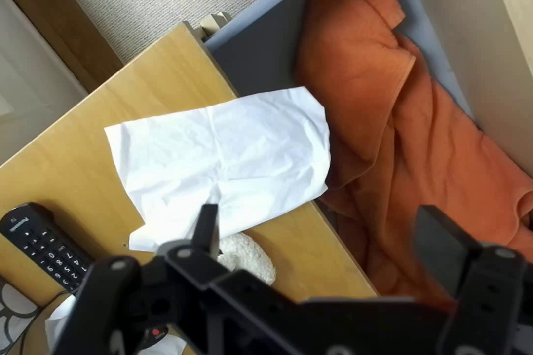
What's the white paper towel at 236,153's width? roughly 12 centimeters
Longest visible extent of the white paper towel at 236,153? roughly 20 centimeters
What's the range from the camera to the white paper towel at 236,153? roughly 35 centimeters
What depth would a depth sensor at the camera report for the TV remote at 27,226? roughly 36 centimeters
